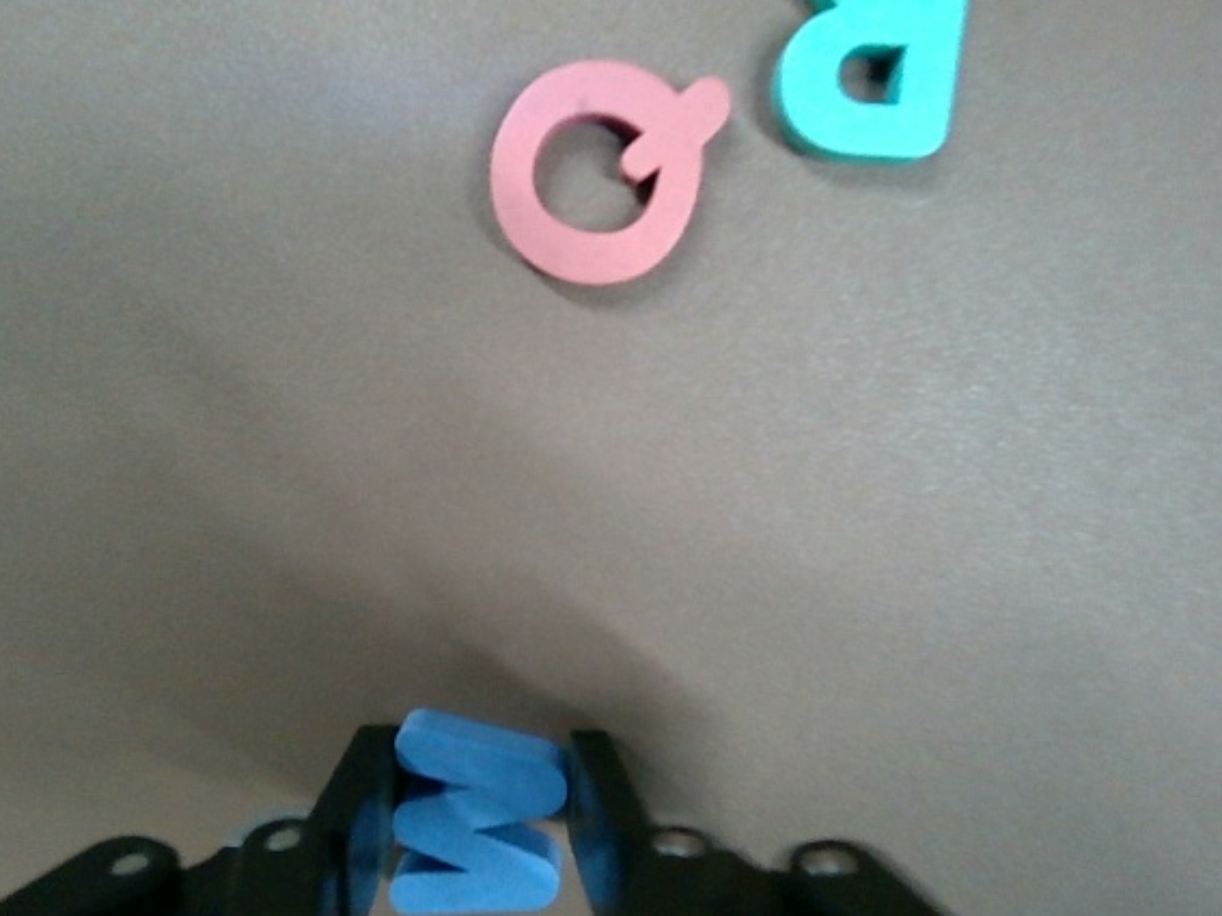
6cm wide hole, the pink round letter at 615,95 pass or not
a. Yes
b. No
a.
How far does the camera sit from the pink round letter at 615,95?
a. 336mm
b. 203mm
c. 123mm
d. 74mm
c.
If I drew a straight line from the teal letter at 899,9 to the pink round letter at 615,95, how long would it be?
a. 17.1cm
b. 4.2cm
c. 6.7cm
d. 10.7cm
b.
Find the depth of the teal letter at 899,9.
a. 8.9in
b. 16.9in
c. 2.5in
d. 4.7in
d.
